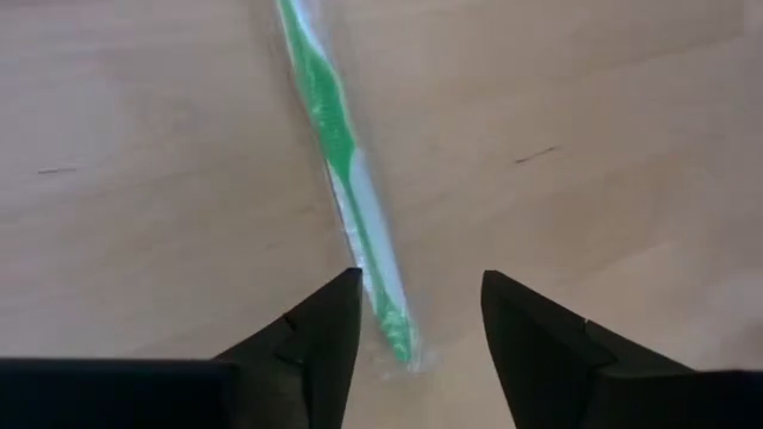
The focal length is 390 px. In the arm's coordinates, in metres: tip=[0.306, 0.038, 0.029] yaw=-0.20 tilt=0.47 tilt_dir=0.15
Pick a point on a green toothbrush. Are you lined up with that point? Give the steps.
Green toothbrush: at (345, 179)
Where the gripper would land: (377, 257)
Error right in the picture ≈ -0.011 m
Error up in the picture ≈ 0.027 m
Picture right, in the arm's axes = (cos(yaw), sin(yaw)) = (cos(-0.20), sin(-0.20)) = (0.980, -0.199)
Picture up, in the arm's axes = (-sin(yaw), cos(yaw)) = (0.199, 0.980)
Move = error right * picture right + error up * picture up = -0.011 * (0.980, -0.199) + 0.027 * (0.199, 0.980) = (-0.005, 0.029) m
Goal = tip + move = (0.306, 0.038) + (-0.005, 0.029) = (0.301, 0.067) m
Length of the move = sqrt((-0.005)^2 + 0.029^2) = 0.029 m
Lined up (within 0.02 m)? 0.029 >= 0.02, so no
